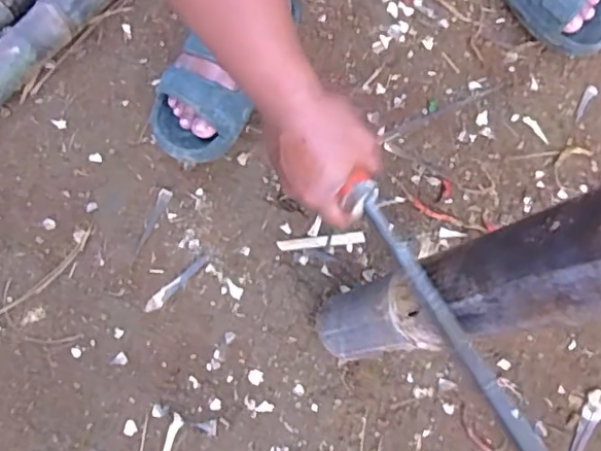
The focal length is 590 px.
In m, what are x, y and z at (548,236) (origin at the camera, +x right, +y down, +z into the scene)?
(0.145, 0.006, 0.360)

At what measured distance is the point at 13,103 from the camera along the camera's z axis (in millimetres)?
735

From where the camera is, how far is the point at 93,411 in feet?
2.208

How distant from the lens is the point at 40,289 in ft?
2.284

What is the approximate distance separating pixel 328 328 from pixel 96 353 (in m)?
0.277

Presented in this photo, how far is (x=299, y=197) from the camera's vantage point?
0.495 m

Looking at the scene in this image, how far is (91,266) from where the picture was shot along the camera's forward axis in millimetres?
707

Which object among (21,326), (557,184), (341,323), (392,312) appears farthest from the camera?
(557,184)

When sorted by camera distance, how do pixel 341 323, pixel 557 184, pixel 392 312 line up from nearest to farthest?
pixel 392 312 → pixel 341 323 → pixel 557 184

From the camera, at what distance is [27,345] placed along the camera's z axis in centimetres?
68.1

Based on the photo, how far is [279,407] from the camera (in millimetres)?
686

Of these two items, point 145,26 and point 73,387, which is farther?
point 145,26

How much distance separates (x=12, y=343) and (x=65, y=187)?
0.197m

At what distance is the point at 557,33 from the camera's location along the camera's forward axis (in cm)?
79.7

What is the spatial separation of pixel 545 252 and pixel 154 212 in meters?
0.494

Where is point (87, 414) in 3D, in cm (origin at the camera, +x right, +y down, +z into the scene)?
(-24.5, 21.8, 67.2)

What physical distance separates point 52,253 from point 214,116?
0.259 m

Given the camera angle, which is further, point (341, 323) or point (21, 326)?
point (21, 326)

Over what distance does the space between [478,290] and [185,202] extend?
1.398 feet

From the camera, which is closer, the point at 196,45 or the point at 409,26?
the point at 196,45

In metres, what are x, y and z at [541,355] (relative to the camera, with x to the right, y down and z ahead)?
(0.287, 0.156, 0.728)

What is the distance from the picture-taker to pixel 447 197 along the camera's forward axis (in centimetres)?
78.3

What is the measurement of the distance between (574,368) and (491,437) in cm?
13.0
